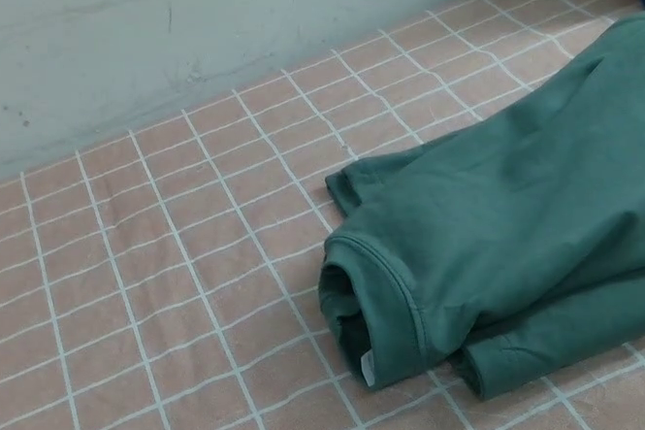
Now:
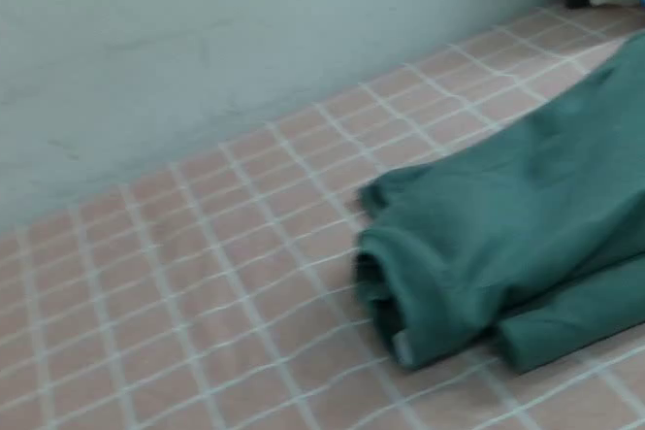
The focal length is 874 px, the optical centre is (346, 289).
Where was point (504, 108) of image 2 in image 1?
[479, 89]
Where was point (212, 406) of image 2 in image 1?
[166, 418]
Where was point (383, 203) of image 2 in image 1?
[354, 198]
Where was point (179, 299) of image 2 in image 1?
[134, 292]
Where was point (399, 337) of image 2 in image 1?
[364, 358]
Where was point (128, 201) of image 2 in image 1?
[82, 173]
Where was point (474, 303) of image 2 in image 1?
[443, 325]
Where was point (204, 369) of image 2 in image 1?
[158, 375]
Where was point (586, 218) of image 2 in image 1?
[556, 237]
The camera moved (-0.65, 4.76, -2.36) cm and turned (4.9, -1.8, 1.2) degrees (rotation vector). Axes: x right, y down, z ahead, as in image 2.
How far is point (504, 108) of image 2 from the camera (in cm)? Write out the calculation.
In image 1: (479, 89)
Lens distortion: small
Without the rotation = (479, 89) rotated by (-4.9, 1.8, -1.2) degrees = (502, 163)
Shift in y = 163 - 108 = 55 px
Pixels from centre = 163 - 289 = -126 px
Depth = (focal length * move down - pixels from centre * move ahead) / shift = (874 * 4.76 - (-126) * (-2.36)) / 55 = (4160.24 - 297.36) / 55 = 3862.88 / 55 = 70.2 cm
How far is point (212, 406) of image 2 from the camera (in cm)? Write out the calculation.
In image 1: (166, 418)
Lens distortion: small
Without the rotation = (166, 418) rotated by (-4.9, 1.8, -1.2) degrees = (195, 498)
Shift in y = 498 - 406 = 92 px
Pixels from centre = 498 - 289 = 209 px
Depth = (focal length * move down - pixels from centre * move ahead) / shift = (874 * 4.76 - 209 * (-2.36)) / 92 = (4160.24 - (-493.24)) / 92 = 4653.48 / 92 = 50.6 cm
